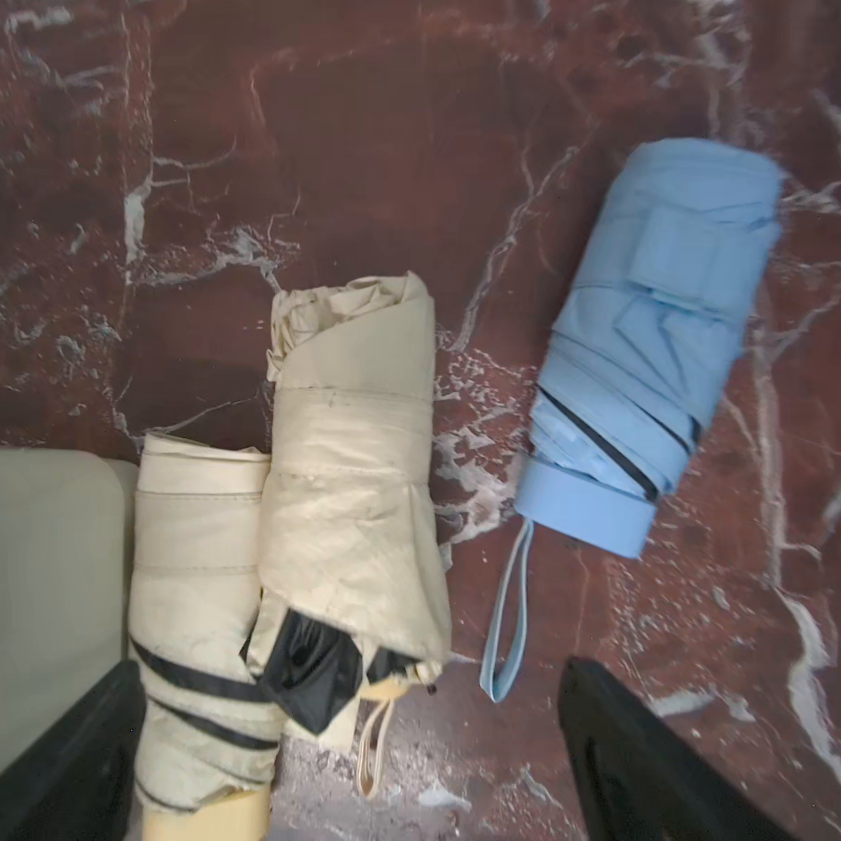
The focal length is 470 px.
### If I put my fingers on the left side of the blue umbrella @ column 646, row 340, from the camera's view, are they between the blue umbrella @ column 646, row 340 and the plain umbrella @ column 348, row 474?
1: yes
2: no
1

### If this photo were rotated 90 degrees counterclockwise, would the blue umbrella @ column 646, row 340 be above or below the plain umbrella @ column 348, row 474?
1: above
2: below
1

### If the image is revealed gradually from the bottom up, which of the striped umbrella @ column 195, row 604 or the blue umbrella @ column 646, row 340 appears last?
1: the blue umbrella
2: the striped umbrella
1

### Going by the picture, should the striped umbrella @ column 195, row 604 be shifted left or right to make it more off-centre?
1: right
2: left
2

